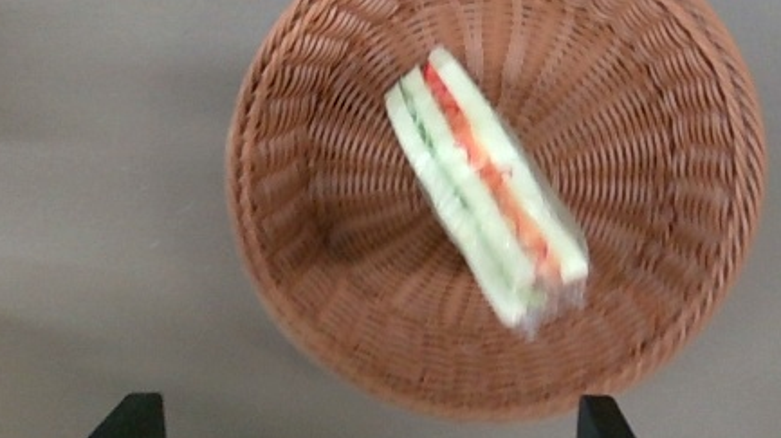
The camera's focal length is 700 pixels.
The left gripper takes the round reddish-brown woven basket located at <320, 280> and the right gripper takes the sandwich, both held across their width. Which gripper is opened further, right arm or left arm? -> left arm
Which of the round reddish-brown woven basket located at <320, 280> or the sandwich would need the larger backdrop to be photographed in full? -> the round reddish-brown woven basket
